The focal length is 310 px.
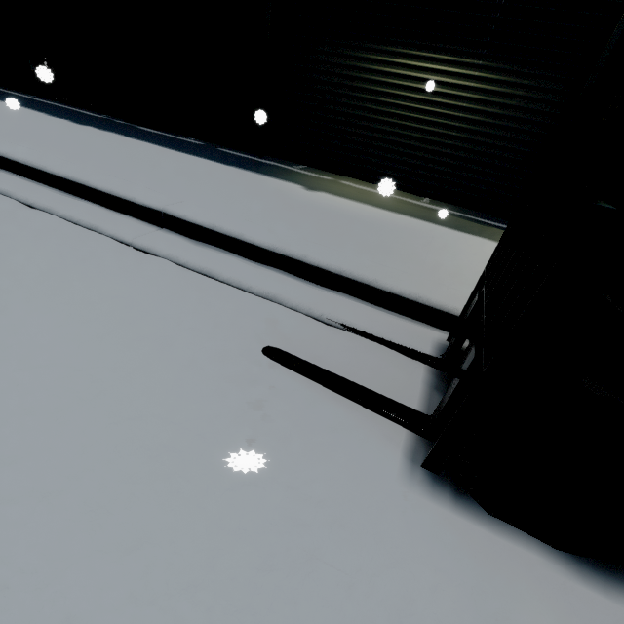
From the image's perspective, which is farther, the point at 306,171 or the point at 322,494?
the point at 306,171

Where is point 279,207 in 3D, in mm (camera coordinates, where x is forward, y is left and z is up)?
(3805, 398, 1278)

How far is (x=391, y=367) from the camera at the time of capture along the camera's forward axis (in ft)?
6.98

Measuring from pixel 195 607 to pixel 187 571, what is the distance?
0.34 feet

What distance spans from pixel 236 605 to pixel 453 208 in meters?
6.01

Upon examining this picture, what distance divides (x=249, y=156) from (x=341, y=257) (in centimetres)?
470

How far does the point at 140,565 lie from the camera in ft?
3.47

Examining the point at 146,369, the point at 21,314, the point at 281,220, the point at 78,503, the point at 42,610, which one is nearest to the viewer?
the point at 42,610

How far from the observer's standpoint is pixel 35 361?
65.8 inches

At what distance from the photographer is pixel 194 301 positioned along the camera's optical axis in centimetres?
236

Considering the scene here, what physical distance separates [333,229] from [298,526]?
2.86 metres

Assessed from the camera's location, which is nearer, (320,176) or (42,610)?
(42,610)

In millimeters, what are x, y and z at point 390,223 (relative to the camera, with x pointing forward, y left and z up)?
(4027, -1013, 1139)

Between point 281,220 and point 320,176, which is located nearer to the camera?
point 281,220

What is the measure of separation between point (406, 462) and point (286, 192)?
3851mm

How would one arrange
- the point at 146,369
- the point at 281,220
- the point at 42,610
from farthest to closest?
the point at 281,220, the point at 146,369, the point at 42,610

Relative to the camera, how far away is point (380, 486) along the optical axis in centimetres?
143

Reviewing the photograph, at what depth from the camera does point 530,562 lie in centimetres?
128

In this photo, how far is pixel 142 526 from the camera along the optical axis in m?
1.15

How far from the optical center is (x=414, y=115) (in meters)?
5.39

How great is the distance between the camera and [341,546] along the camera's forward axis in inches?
47.6

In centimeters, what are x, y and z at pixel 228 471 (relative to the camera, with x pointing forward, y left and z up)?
(137, 37, -70)

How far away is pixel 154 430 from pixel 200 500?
41 cm
